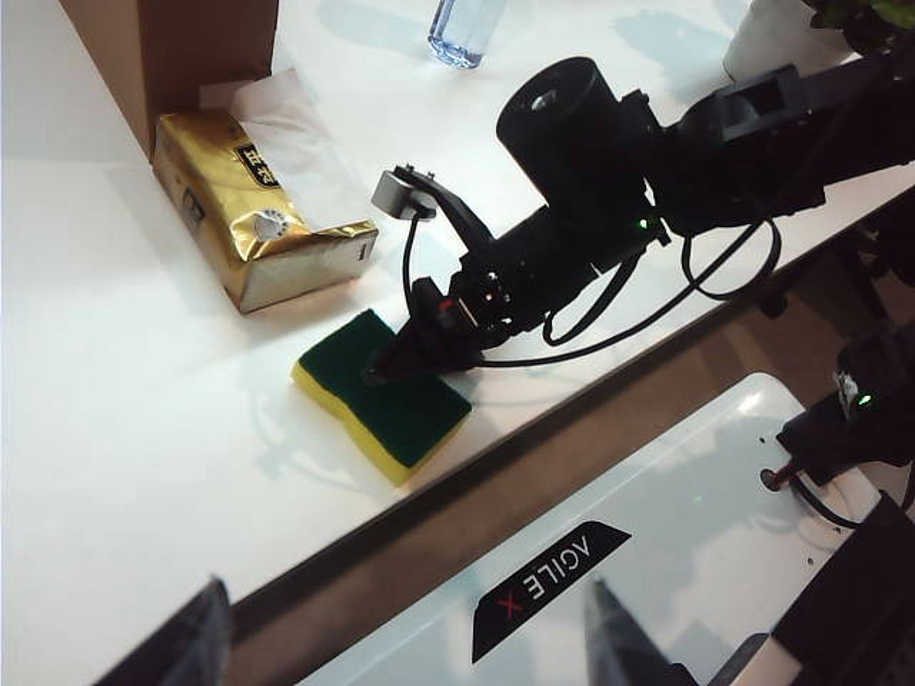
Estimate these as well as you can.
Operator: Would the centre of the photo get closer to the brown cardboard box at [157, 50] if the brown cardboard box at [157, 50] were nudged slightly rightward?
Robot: yes
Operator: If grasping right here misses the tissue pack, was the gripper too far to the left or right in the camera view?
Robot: right
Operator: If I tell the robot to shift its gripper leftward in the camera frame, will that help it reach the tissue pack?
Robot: yes
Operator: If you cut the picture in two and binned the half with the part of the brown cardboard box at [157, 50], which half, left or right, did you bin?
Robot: left
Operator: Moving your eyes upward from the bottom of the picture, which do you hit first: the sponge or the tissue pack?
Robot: the sponge
